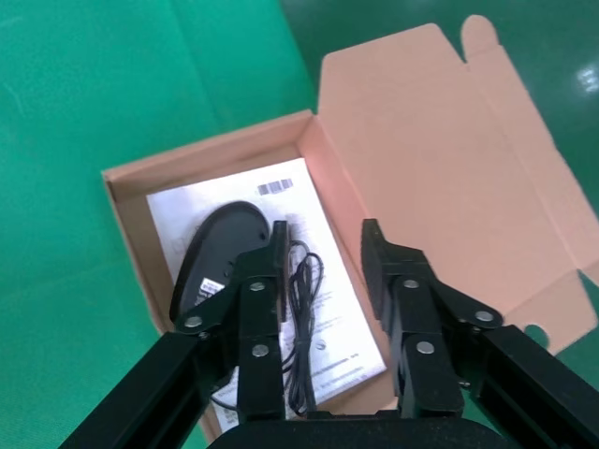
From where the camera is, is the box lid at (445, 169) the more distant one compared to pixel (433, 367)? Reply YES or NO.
YES
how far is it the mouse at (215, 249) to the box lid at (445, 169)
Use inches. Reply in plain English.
~8.0 inches
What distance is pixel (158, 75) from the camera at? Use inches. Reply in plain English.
14.5 inches, roughly.
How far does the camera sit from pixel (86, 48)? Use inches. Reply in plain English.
I'd say 14.0 inches.
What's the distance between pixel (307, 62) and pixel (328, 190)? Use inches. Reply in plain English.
It comes to 5.9 inches.
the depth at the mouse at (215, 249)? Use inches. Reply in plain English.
Estimated at 12.8 inches.
